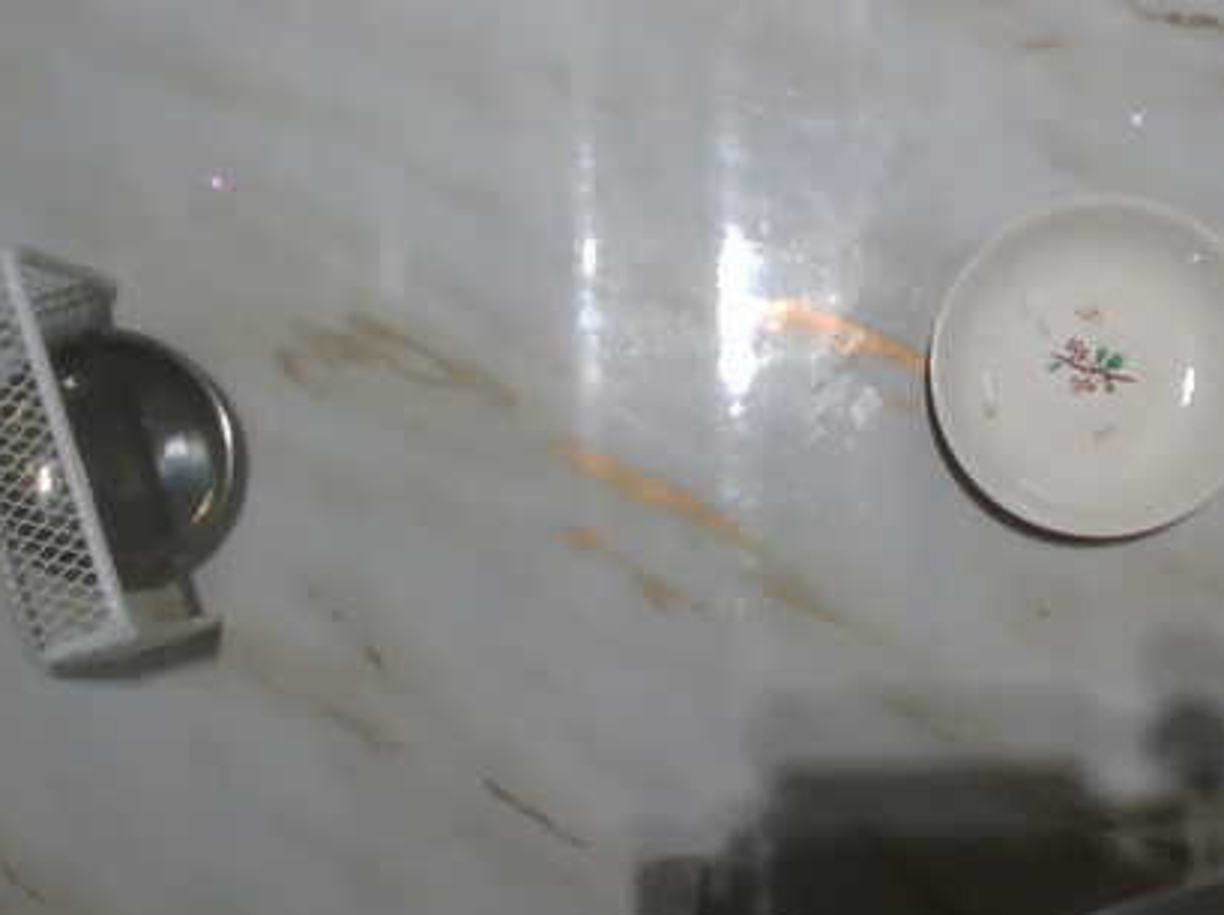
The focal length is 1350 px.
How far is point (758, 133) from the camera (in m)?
0.424
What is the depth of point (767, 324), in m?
0.426
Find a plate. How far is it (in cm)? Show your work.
Location: (1102, 339)
Opposite edges: (1101, 198), (1101, 536)
Span in the image = 536 - 198 = 338 px
True span ≈ 10.2 cm
Distance from the camera = focal length * true span / span in the image = 1350 * 10.2 / 338 = 40.7 cm
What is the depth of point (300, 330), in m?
0.426
